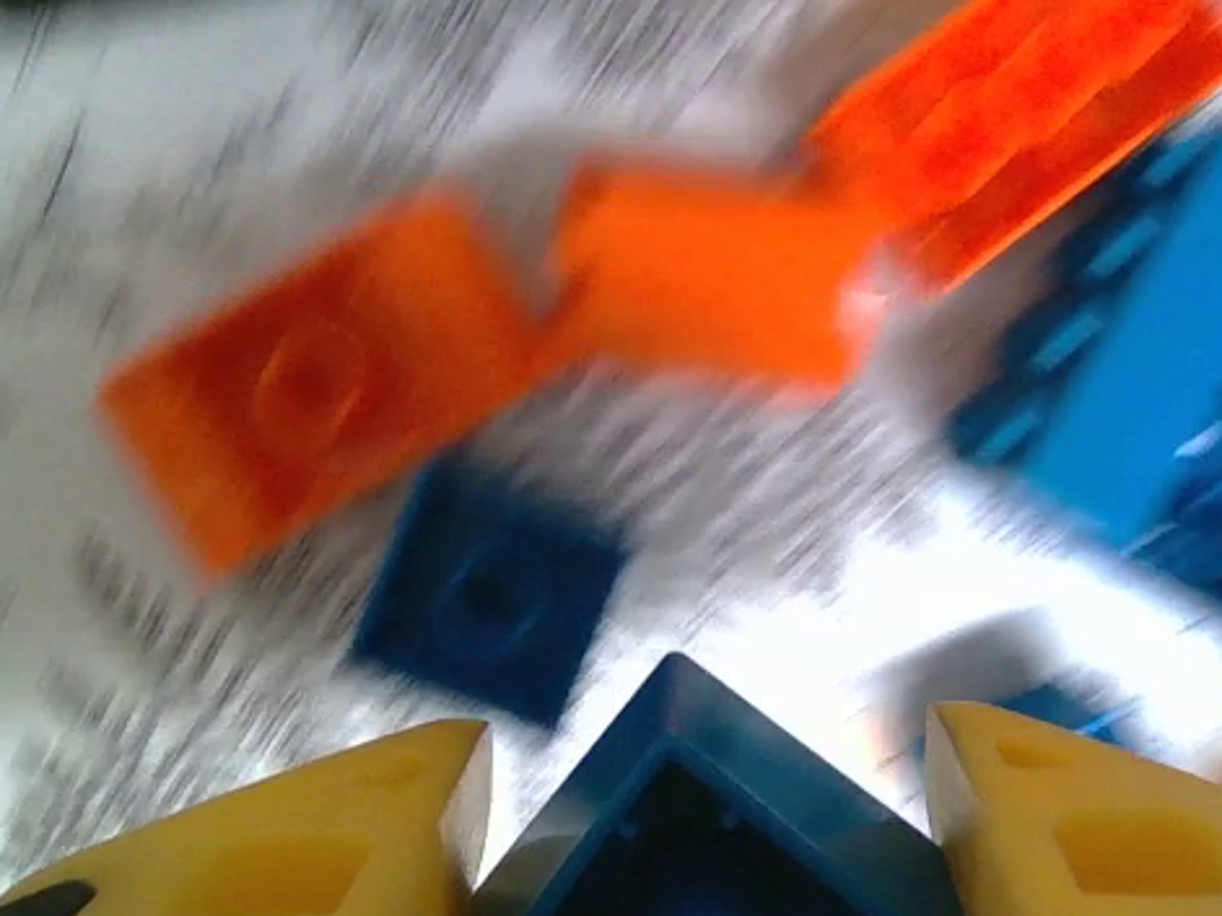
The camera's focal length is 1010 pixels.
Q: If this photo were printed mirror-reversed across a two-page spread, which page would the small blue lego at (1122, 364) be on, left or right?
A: Left.
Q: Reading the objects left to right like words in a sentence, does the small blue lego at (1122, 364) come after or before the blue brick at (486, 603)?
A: After.
